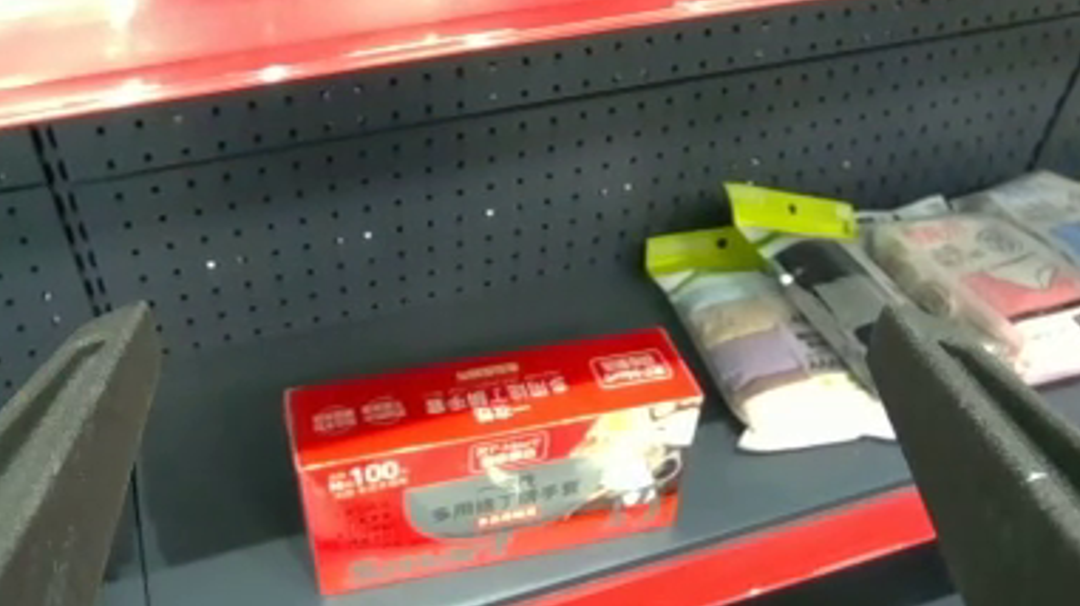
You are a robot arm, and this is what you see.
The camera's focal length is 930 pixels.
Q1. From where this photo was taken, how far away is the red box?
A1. It's 52.7 centimetres away.

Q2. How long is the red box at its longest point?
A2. close to 23.1 centimetres

